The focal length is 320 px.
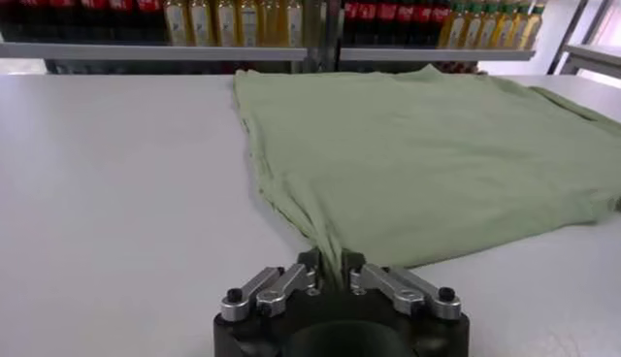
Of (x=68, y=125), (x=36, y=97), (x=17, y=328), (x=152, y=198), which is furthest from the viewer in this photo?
(x=36, y=97)

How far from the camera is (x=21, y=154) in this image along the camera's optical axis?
1.048 ft

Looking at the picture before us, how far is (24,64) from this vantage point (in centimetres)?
121.8

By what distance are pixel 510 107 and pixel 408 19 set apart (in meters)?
0.75

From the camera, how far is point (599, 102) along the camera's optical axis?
0.61m

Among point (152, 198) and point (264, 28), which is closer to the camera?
point (152, 198)

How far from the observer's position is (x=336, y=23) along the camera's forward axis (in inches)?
37.37

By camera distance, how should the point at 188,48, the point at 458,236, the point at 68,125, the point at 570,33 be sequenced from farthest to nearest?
the point at 570,33 → the point at 188,48 → the point at 68,125 → the point at 458,236

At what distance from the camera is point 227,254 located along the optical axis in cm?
23.7

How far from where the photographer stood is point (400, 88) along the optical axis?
0.55m

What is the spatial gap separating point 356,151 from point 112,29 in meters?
0.94

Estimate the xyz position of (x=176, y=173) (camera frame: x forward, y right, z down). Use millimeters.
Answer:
(315, -133, -10)

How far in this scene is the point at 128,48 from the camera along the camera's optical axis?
921 millimetres

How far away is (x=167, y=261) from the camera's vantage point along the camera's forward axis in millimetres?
228

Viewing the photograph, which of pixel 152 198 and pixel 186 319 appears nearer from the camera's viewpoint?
pixel 186 319

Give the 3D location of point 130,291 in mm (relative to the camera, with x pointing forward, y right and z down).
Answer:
(206, -117, 70)

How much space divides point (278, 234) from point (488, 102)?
460 mm

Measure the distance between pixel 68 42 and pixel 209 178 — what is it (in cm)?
91.2

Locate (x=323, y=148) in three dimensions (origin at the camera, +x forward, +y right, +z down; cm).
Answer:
(35.3, 1.4, -3.8)

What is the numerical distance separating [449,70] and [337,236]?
143.3 centimetres

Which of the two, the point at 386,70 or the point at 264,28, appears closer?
the point at 264,28

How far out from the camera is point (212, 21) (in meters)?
0.97

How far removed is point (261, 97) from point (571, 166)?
15.71 inches
